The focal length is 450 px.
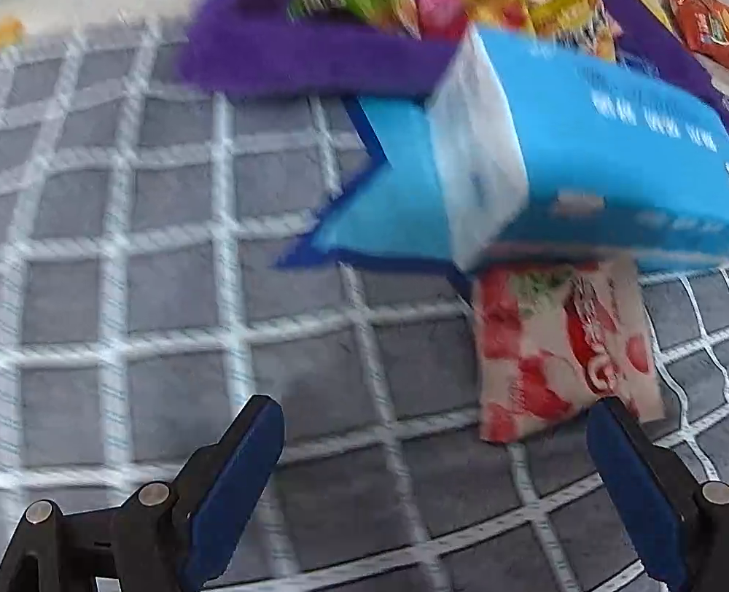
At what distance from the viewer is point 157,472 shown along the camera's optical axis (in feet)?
0.378

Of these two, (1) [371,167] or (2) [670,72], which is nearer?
(1) [371,167]

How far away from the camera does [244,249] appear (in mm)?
152

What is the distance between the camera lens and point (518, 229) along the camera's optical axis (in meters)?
0.134

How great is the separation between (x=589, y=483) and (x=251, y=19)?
220mm

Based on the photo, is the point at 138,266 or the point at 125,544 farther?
the point at 138,266

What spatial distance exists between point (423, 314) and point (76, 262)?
0.126 metres

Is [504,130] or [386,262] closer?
[504,130]

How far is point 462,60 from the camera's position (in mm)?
159

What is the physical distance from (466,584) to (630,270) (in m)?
0.135

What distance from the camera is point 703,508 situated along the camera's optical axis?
57 mm

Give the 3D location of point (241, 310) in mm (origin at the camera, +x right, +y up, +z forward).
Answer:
(-40, -5, 143)

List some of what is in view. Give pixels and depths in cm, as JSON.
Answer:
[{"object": "purple basket", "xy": [298, 55], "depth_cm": 16.0}, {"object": "red-and-white strawberry snack pack", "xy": [556, 351], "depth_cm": 13.7}, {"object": "blue tissue pack", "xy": [590, 161], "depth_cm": 12.5}]

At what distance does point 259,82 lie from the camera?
16.7 cm

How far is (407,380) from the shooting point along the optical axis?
0.142 meters

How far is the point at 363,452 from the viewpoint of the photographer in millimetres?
129

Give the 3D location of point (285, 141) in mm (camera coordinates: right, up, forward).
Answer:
(-34, 62, 173)

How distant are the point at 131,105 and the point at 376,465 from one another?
174 mm
